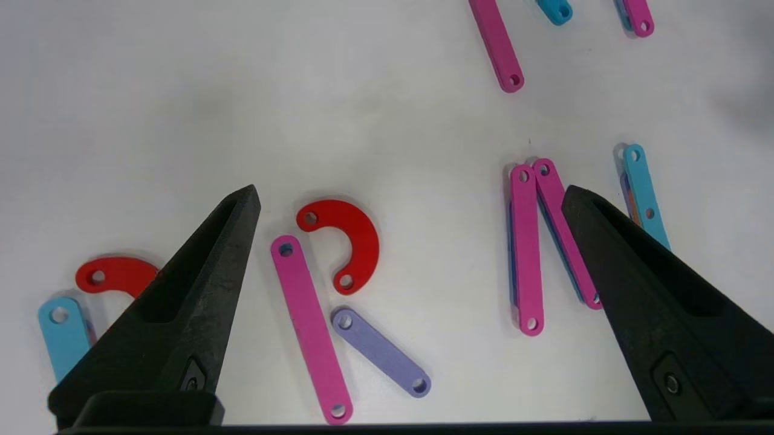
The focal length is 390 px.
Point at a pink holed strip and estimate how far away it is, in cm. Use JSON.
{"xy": [310, 325], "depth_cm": 25.7}
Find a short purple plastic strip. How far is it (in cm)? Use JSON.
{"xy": [353, 328], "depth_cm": 26.7}
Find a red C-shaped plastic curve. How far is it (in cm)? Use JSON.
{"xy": [334, 213], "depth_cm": 27.0}
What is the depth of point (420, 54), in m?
0.298
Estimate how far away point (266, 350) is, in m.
0.258
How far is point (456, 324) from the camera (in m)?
0.290
